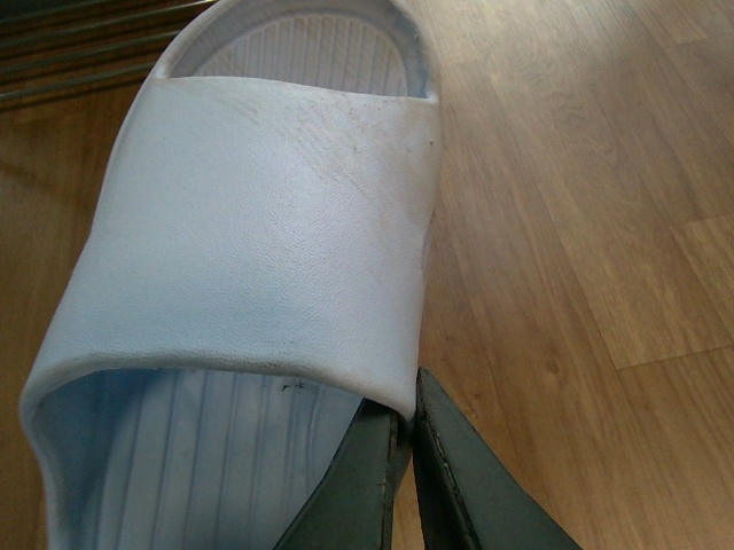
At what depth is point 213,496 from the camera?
11.6 centimetres

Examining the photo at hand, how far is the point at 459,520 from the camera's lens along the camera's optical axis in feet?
0.207

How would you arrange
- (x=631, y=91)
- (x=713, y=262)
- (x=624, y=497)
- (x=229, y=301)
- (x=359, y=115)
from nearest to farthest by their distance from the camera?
1. (x=229, y=301)
2. (x=359, y=115)
3. (x=624, y=497)
4. (x=713, y=262)
5. (x=631, y=91)

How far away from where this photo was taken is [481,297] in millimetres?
506

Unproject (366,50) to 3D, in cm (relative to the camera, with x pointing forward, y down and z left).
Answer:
(12.4, -6.3, 0.0)

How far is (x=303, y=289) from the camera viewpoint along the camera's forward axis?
80 millimetres

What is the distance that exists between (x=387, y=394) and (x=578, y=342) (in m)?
0.452

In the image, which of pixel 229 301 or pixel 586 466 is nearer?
pixel 229 301

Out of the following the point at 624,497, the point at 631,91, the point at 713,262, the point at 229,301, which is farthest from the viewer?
the point at 631,91

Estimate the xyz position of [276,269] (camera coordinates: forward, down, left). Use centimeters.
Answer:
(8.1, -0.2, 1.6)

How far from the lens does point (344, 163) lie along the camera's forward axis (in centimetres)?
9.3

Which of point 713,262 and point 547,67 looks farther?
point 547,67

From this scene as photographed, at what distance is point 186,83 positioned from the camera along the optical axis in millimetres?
103

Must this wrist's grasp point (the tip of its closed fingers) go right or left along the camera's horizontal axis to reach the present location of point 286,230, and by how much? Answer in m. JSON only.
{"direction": "left", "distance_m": 0.023}

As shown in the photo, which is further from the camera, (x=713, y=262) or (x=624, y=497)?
(x=713, y=262)

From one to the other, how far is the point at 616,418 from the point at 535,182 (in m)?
0.287

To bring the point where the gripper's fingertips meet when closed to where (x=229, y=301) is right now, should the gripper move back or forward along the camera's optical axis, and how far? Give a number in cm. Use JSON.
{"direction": "back", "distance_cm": 2.3}

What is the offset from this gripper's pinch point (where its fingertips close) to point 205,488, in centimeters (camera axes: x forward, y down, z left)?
(1.6, 3.1, 4.9)

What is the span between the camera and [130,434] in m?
0.112

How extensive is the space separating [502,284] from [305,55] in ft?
1.388

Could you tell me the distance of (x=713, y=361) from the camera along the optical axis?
45.2 centimetres

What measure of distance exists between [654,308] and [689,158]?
0.220 metres

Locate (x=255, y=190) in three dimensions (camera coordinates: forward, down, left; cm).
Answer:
(8.8, -1.7, 2.2)

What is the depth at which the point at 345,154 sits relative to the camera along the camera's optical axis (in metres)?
0.094

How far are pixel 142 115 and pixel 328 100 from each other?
0.142ft

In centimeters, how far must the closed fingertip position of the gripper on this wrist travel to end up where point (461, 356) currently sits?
39.2
